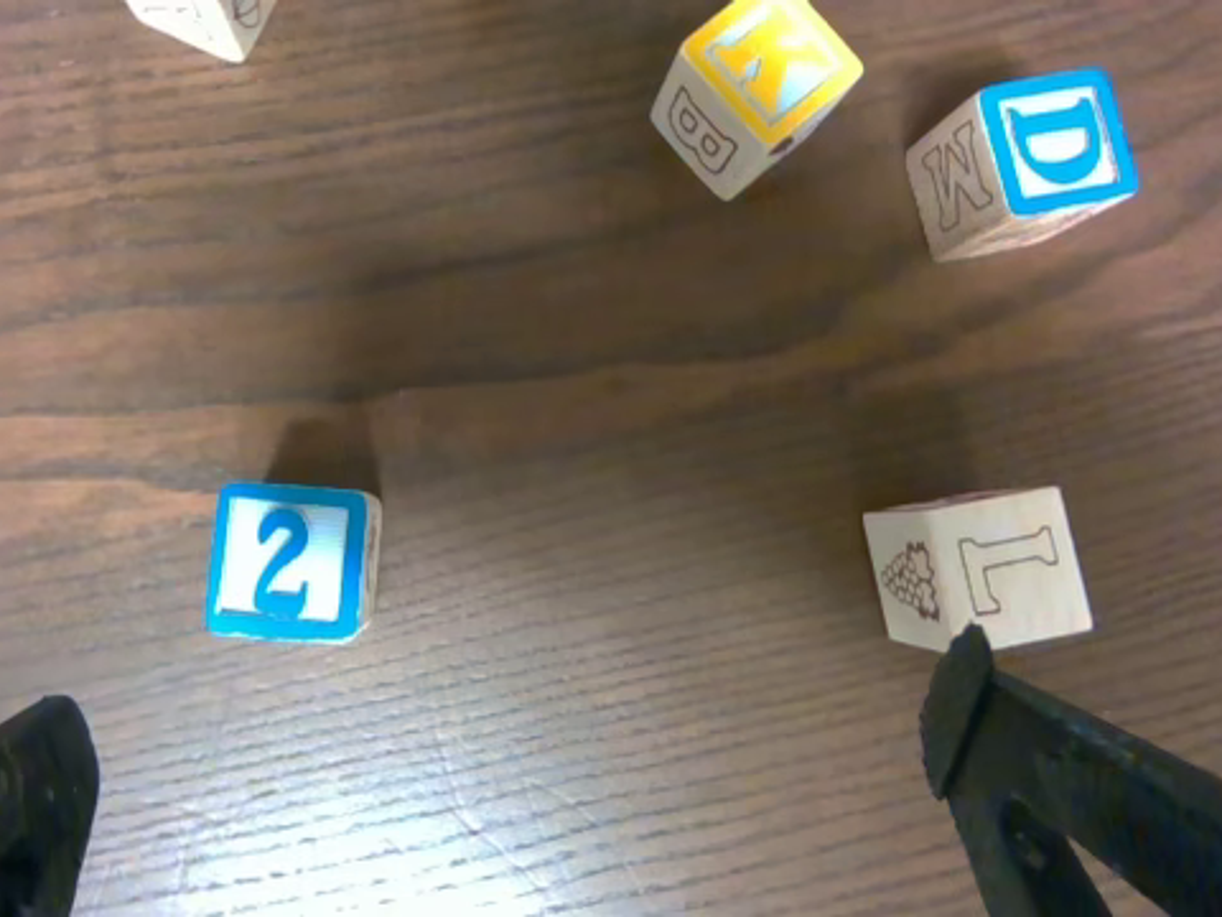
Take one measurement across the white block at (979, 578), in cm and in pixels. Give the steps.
Real span ≈ 3.1 cm
Edges: (963, 497), (993, 646)
Apparent span = √((993 - 963)² + (646 - 497)²) = 152 px
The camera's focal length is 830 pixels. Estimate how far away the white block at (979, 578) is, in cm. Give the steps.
Distance from the camera = focal length · real span / apparent span = 830 · 3.1 / 152 = 16.9 cm
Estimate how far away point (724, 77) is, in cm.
17.8
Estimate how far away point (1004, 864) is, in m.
0.083
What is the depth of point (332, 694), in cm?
19.0
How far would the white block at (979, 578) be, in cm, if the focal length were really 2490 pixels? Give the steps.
Distance from the camera = focal length · real span / apparent span = 2490 · 3.1 / 152 = 50.8 cm
